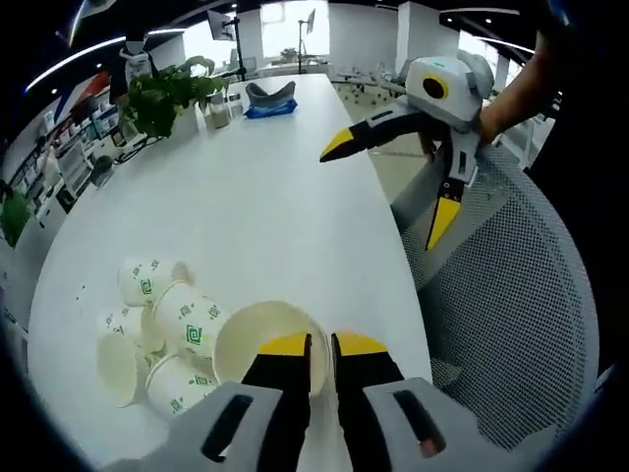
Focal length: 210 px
Tell me if the surface at [391, 184] is nearer to the camera than 300 cm. Write 1 for yes and 0 for no.
1
How big is the depth gap between the surface at [399, 117] and the surface at [183, 383]? Use a full sentence.
Along the optical axis, the surface at [399, 117] is offset behind the surface at [183, 383] by 8.5 cm.
How far into the scene is the surface at [206, 364], counting from the camera? Use a full sentence.
From where the picture was taken, the surface at [206, 364] is about 14.3 cm away.
As seen in the photo, which lies farther from the camera: the surface at [182, 158] or the surface at [460, 201]? Use a full sentence.
From the camera's viewpoint, the farther of the surface at [182, 158] and the surface at [460, 201] is the surface at [182, 158].
quick q: the surface at [468, 138] under 30 cm from the cam? Write 1 for yes and 0 for no.
1
